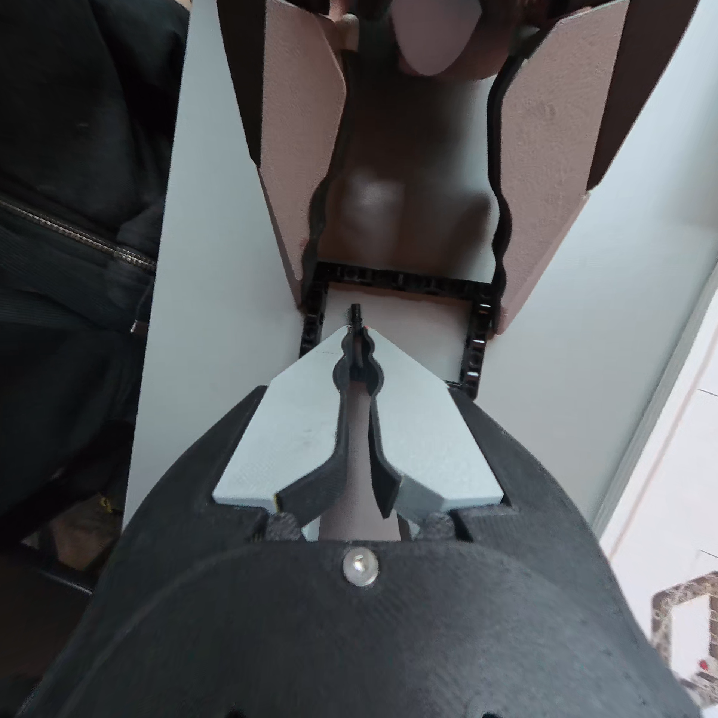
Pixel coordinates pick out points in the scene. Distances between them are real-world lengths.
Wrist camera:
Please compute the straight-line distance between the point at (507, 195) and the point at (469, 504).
Looks like 9.1 cm.
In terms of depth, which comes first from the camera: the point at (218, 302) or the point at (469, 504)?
The point at (469, 504), it seems.
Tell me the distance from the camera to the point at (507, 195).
9.5 cm, roughly.
